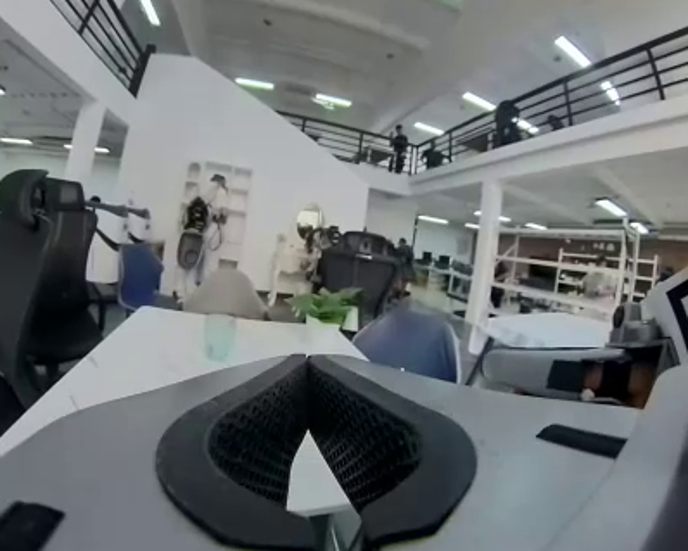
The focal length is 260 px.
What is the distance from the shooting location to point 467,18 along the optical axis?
11.797 feet

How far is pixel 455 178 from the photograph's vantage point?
449.0 centimetres

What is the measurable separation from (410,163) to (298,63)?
414.4 centimetres

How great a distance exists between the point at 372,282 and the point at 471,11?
593.7 centimetres

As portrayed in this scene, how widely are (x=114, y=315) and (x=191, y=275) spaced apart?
1047mm

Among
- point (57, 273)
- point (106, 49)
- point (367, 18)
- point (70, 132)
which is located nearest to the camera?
point (57, 273)

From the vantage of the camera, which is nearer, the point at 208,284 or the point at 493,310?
the point at 208,284

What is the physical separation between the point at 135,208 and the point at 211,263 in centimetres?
132.5

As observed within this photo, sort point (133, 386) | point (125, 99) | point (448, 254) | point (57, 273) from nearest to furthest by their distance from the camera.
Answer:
point (133, 386) < point (57, 273) < point (125, 99) < point (448, 254)

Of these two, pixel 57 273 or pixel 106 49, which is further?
pixel 106 49

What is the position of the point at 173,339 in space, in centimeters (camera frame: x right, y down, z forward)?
(-43.5, 18.3, 59.9)

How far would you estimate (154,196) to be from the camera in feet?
9.41

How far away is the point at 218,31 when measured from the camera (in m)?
4.20

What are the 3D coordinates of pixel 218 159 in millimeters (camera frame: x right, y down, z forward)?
(-1719, -1586, 3104)

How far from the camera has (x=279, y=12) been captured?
3.83m

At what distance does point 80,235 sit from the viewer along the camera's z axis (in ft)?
3.14

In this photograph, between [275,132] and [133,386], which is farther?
[275,132]

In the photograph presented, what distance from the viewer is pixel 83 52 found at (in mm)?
1232

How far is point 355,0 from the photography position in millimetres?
3595

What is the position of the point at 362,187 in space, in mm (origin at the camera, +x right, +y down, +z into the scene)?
(325, -1437, 4158)

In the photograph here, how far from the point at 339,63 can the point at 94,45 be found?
5.80m

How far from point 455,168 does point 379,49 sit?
373.5 cm

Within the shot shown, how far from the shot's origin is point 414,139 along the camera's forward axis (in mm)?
8333
